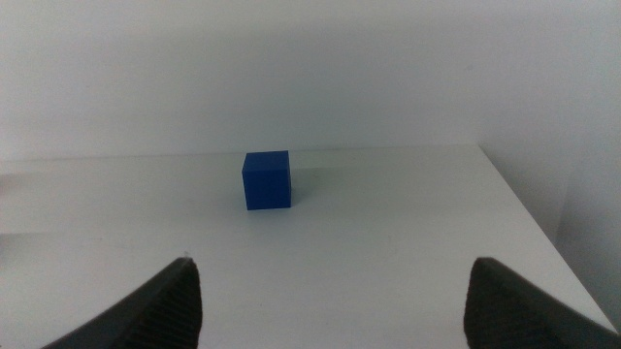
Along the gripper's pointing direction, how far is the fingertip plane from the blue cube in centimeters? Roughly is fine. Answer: 35
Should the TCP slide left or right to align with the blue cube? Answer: left
